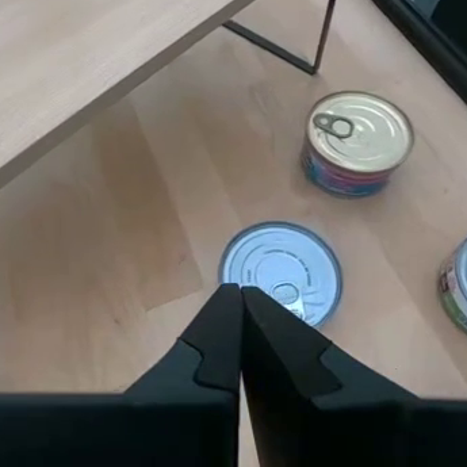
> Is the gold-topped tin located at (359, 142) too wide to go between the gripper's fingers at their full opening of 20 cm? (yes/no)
no
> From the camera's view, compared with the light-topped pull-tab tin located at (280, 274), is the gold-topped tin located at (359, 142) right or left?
right
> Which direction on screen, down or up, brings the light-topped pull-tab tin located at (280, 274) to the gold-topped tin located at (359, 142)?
up
